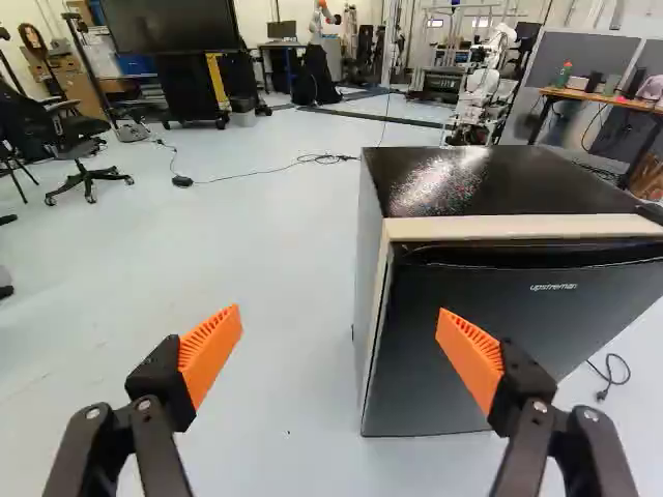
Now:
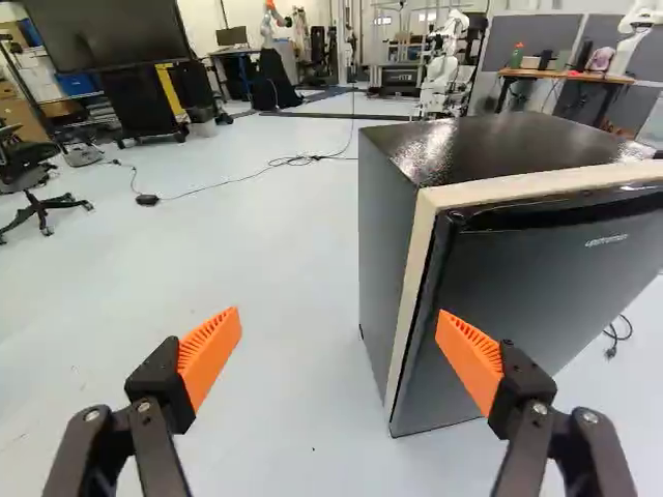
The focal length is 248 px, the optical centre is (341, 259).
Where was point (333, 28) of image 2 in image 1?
[382, 28]
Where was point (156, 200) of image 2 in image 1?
[191, 182]
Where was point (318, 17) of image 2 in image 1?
[369, 15]
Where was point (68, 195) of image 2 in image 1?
[114, 168]
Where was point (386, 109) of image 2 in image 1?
[423, 114]
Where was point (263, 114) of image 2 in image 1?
[301, 109]
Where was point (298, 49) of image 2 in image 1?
[345, 46]
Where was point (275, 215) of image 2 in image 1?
[294, 210]
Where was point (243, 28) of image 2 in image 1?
[294, 22]
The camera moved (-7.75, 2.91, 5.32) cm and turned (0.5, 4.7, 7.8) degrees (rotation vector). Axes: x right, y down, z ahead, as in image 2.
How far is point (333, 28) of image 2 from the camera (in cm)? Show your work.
In image 1: (382, 28)
Lens distortion: small
With the camera's turn undone = (382, 28) rotated by (-0.5, -4.7, -7.8) degrees = (330, 31)
Disparity in x = 330 - 333 = -3 px, too small to triangulate
Depth by eye: about 689.7 cm
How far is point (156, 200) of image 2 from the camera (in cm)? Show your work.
In image 1: (191, 182)
Lens distortion: small
With the camera's turn undone = (191, 182) rotated by (-0.5, -4.7, -7.8) degrees = (152, 204)
Disparity in x = 152 - 156 = -4 px, too small to triangulate
Depth by eye: about 207.9 cm
